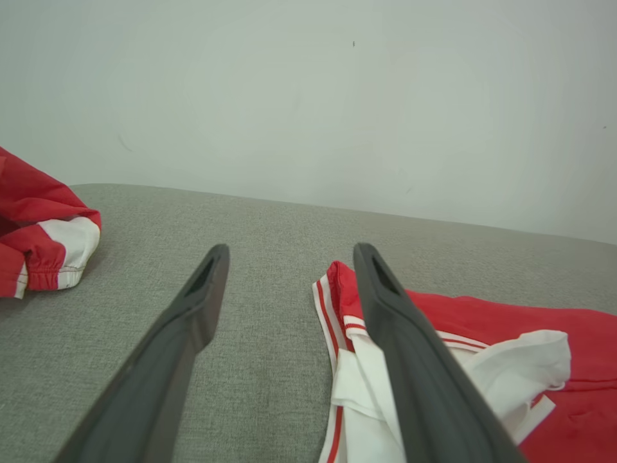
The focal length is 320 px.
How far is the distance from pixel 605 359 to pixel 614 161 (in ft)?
2.10

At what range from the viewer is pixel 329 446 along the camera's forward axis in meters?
0.17

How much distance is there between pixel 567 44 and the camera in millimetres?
565

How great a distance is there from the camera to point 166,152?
55.5 centimetres

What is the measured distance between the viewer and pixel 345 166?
0.61 m

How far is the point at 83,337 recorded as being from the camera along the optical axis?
197 millimetres

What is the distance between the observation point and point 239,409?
180 mm

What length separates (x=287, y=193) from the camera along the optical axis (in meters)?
0.62

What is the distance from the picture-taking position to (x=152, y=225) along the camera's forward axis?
325mm

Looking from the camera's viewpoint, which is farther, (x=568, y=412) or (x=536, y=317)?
(x=536, y=317)

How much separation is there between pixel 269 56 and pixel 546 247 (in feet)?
1.70

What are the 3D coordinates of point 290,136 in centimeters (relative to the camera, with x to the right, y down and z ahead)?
(-3.4, -17.6, 57.3)

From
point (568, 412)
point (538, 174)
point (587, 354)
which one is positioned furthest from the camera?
point (538, 174)

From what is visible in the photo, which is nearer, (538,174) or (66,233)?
(66,233)

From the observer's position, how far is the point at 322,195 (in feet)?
2.08

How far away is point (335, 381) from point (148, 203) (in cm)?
30.6

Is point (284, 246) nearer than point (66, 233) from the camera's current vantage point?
No

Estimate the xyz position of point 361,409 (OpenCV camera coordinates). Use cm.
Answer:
(2.9, 9.8, 17.8)

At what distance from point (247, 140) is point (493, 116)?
46.8 centimetres

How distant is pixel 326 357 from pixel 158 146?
0.50 m

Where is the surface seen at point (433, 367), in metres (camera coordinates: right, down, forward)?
(0.025, 0.027, 0.065)

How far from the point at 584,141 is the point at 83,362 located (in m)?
0.89

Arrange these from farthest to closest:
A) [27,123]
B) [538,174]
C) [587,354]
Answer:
[538,174], [27,123], [587,354]
